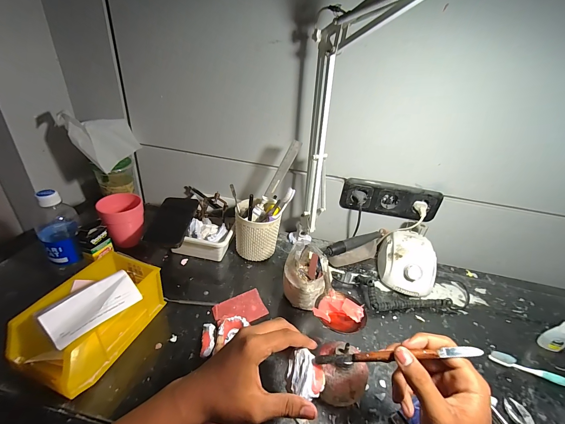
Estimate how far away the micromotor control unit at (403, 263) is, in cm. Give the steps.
Opposite edges: (408, 230), (408, 296)
True span ≈ 14.4 cm
Apparent span = 296 − 230 = 66 px
Focal length ≈ 270 px
Distance = focal length × true span ÷ apparent span = 270 × 14.4 ÷ 66 = 58.9 cm
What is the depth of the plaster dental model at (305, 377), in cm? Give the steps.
Opposite edges: (305, 348), (305, 399)
True span ≈ 6.1 cm
Apparent span = 399 − 348 = 51 px
Distance = focal length × true span ÷ apparent span = 270 × 6.1 ÷ 51 = 32.3 cm
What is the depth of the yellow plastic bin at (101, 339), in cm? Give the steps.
Opposite edges: (18, 369), (159, 268)
True span ≈ 25.1 cm
Apparent span = √((159 − 18)² + (369 − 268)²) = 173 px
Distance = focal length × true span ÷ apparent span = 270 × 25.1 ÷ 173 = 39.2 cm
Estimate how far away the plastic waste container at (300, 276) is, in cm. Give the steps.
Opposite edges: (308, 243), (308, 311)
True span ≈ 12.5 cm
Apparent span = 311 − 243 = 68 px
Distance = focal length × true span ÷ apparent span = 270 × 12.5 ÷ 68 = 49.6 cm
